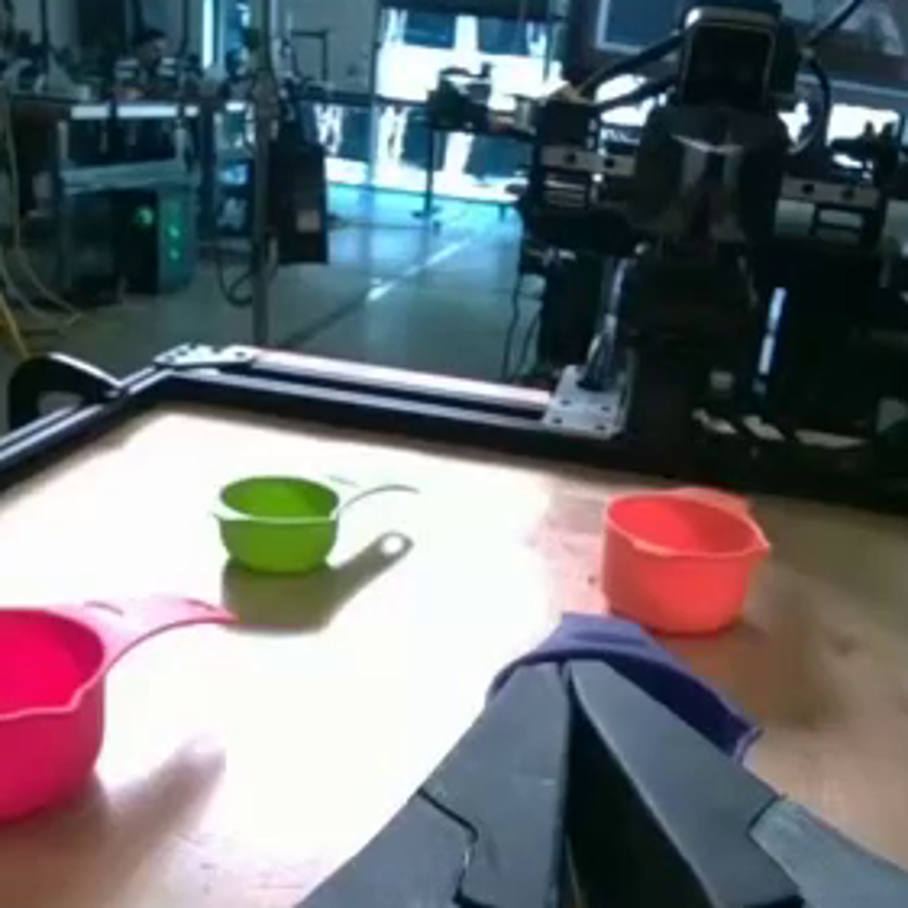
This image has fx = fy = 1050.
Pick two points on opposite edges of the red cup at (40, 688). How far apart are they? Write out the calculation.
Real size ≈ 7.2 cm
Edge pixels: (35, 609), (48, 806)
Apparent size = √((48 − 35)² + (806 − 609)²) = 197 px
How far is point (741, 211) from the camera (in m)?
0.51
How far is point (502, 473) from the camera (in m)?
0.74
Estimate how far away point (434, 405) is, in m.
0.83
